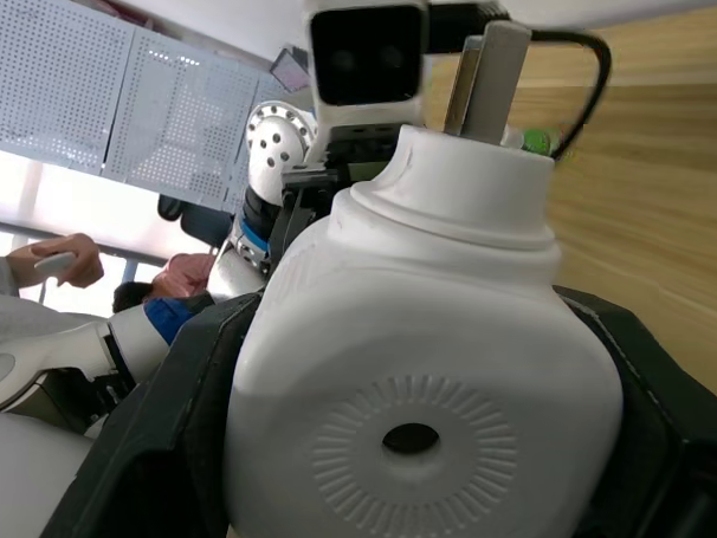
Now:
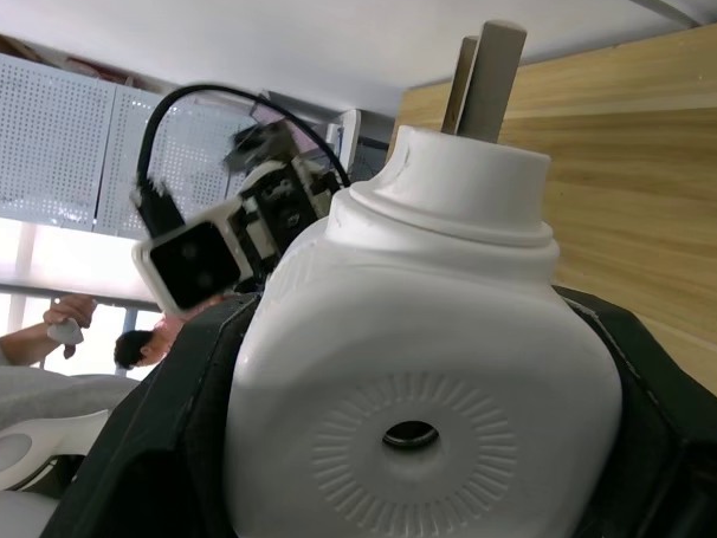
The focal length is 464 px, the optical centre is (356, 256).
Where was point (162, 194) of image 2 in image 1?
moved
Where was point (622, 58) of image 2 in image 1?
[692, 25]
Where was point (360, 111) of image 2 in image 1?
hidden
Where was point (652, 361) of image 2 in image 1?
on the gripper
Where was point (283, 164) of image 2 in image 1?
moved
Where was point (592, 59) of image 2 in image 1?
[656, 26]
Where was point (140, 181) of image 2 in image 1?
moved
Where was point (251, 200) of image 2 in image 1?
moved
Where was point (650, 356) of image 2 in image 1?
on the gripper
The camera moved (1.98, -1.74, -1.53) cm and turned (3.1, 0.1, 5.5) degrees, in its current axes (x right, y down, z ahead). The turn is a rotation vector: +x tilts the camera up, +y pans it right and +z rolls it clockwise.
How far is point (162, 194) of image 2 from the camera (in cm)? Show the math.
Same point in image 1: it moved, so can't triangulate
Estimated depth ≈ 24.6 cm
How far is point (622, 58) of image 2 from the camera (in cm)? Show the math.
Same point in image 1: (692, 25)
Lens distortion: too large to triangulate
Estimated depth ≈ 35.7 cm
